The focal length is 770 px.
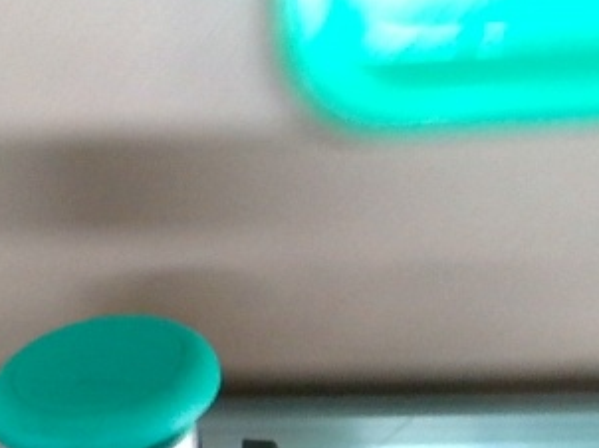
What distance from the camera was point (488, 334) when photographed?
244mm

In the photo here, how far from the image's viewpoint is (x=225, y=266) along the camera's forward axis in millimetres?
231

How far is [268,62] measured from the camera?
22.0cm

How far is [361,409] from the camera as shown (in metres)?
0.20

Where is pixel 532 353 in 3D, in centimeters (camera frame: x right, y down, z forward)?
(7.1, 4.0, 24.7)

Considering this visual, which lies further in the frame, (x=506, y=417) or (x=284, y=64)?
(x=284, y=64)

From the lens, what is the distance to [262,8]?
0.22m

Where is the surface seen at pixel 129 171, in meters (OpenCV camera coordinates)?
(-0.050, -0.016, 0.222)

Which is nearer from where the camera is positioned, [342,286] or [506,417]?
[506,417]

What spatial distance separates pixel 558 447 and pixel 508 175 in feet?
0.27

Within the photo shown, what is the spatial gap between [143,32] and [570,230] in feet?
0.46

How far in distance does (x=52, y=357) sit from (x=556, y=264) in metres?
0.16

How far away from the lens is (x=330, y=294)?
9.30 inches

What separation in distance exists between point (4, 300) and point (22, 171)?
41 millimetres

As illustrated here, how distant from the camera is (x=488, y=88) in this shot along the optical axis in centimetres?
21.2

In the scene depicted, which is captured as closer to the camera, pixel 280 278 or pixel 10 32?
pixel 10 32

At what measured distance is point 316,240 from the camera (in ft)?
0.76

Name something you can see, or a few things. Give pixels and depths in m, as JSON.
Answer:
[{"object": "green-capped button", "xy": [102, 393], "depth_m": 0.124}]
